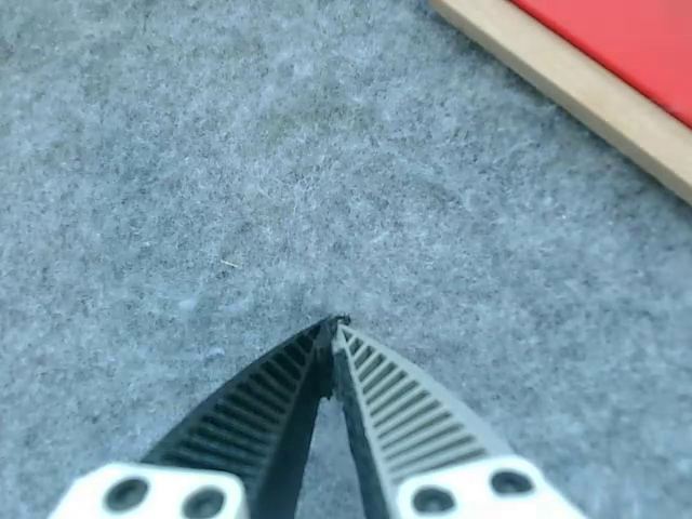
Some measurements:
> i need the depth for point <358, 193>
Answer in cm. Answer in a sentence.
Judging by eye, point <358, 193> is 13.9 cm from the camera.
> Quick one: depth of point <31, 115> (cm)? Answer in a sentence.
The distance from the camera to point <31, 115> is 17.3 cm.
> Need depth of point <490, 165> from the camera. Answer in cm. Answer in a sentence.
From the lens, point <490, 165> is about 13.0 cm away.
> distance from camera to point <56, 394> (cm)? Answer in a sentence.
The distance from the camera to point <56, 394> is 16.0 cm.
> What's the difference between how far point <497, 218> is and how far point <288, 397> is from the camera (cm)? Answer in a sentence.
With point <288, 397> set to zero depth, point <497, 218> sits at 2.7 cm.
